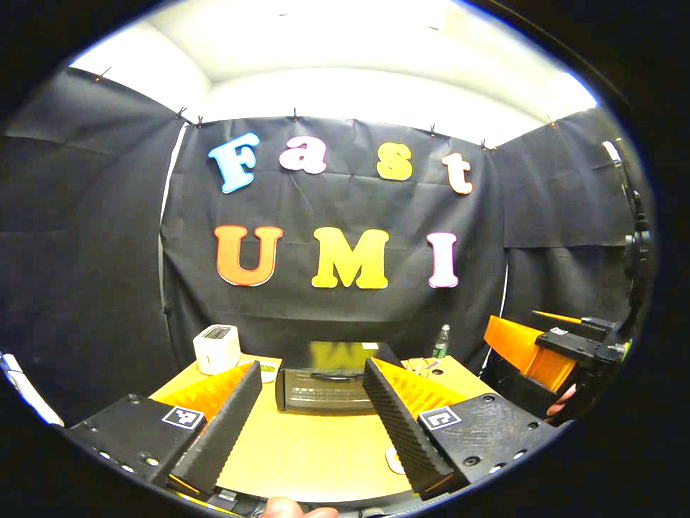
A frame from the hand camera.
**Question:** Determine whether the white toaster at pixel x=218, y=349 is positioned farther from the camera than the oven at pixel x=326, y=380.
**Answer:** yes

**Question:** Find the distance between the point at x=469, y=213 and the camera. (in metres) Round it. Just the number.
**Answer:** 0.99

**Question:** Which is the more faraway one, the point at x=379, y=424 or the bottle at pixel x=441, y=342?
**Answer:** bottle at pixel x=441, y=342

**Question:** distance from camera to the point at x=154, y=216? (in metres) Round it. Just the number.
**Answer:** 0.71

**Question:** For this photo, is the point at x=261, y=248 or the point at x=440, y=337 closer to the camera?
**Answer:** point at x=440, y=337

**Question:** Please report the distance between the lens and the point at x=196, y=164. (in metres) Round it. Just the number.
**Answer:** 0.85

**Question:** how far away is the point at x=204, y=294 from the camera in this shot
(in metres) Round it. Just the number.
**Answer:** 0.84

